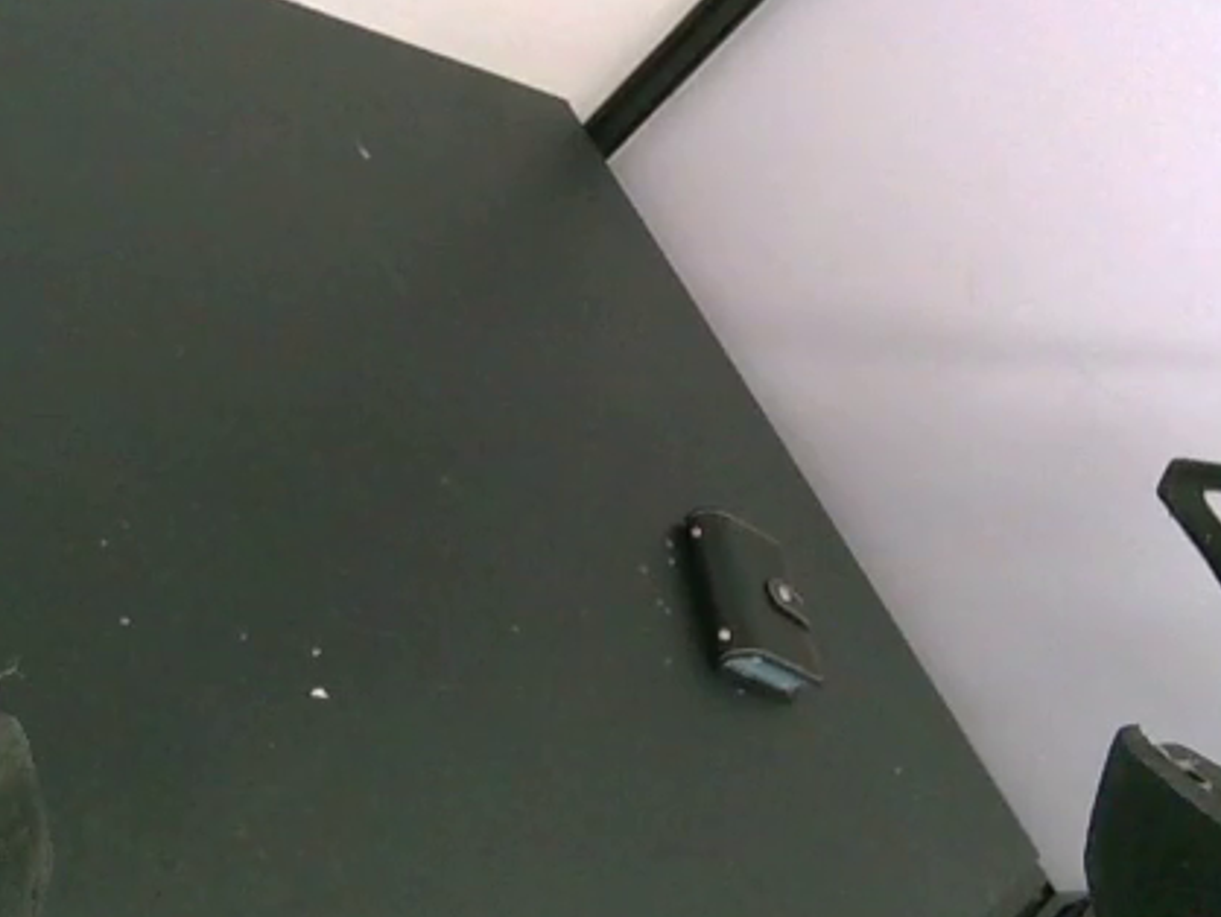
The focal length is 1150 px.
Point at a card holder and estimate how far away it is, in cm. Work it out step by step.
Position in the image: (743, 600)
Edge pixels: (717, 512), (778, 695)
Size in the image = sqrt((778 - 717)**2 + (695 - 512)**2) = 193 px
True size ~ 11.3 cm
Distance = focal length * true size / size in the image = 1150 * 11.3 / 193 = 67.3 cm
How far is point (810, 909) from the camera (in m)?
0.559
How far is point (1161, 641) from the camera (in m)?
0.775
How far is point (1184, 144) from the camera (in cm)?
77.2
